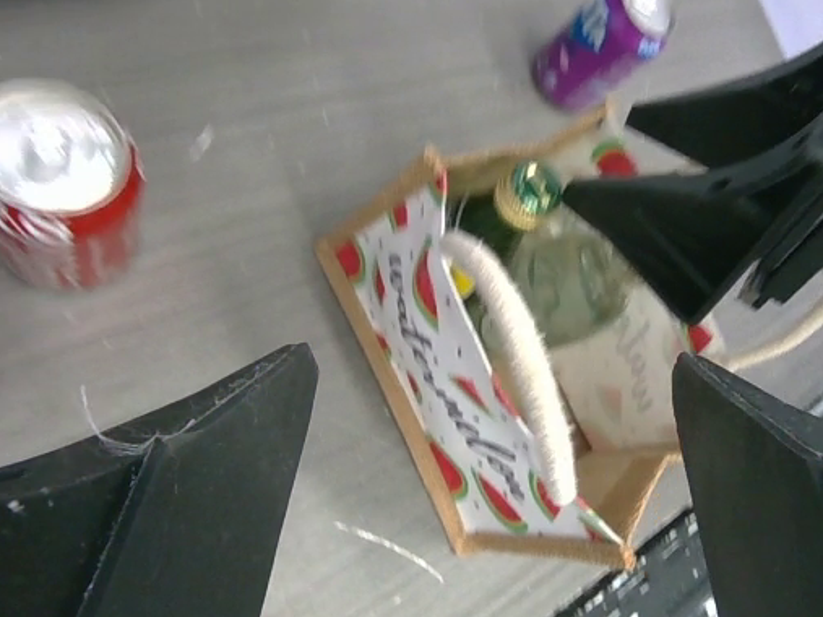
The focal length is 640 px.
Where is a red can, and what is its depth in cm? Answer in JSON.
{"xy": [64, 179], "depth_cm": 24.9}
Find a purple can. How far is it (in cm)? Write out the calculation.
Location: (619, 33)
Opposite edges: (578, 12), (632, 70)
Apparent span = sqrt((632 - 578)^2 + (70 - 12)^2) = 79 px
Real span ≈ 6.1 cm
Distance from the camera = focal length * real span / apparent span = 640 * 6.1 / 79 = 49.4 cm
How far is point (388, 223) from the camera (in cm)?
33.6
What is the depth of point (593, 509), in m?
0.327
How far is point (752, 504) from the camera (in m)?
0.103
